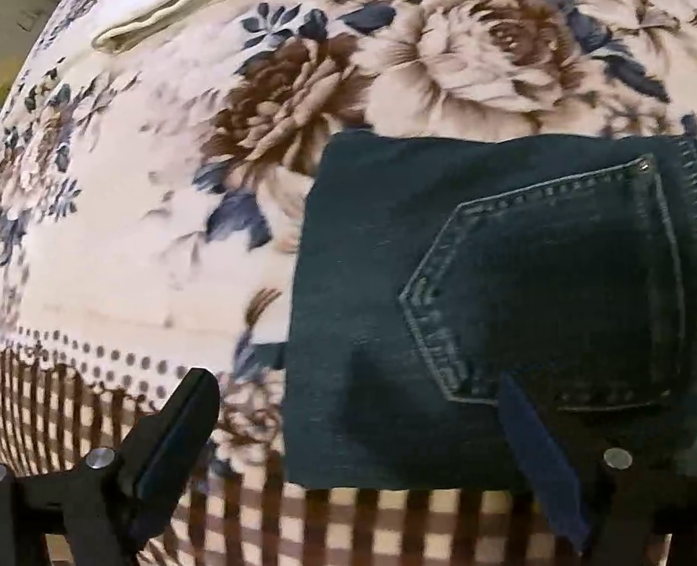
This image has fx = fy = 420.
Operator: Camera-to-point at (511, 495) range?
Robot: 7.1in or so.
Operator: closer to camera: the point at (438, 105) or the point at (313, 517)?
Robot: I'd say the point at (313, 517).
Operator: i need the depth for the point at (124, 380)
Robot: 10.8in or so.
